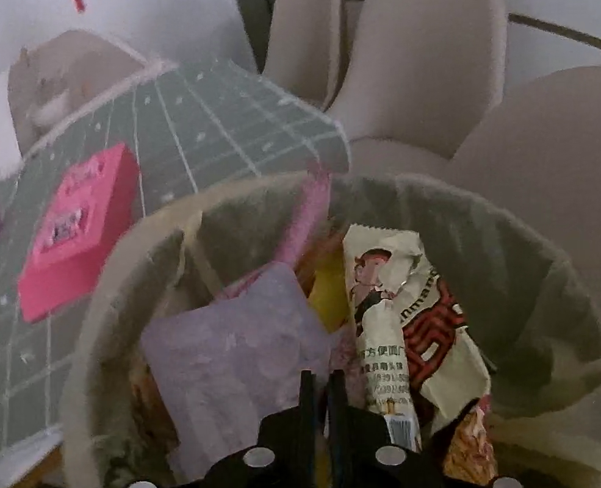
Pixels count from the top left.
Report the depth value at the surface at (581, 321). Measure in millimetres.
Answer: In camera coordinates, the surface at (581, 321) has a depth of 131mm.
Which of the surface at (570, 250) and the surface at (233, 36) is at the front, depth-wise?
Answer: Between the surface at (570, 250) and the surface at (233, 36), the one more in the foreground is the surface at (570, 250).
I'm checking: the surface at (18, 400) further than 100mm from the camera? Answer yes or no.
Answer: Yes.
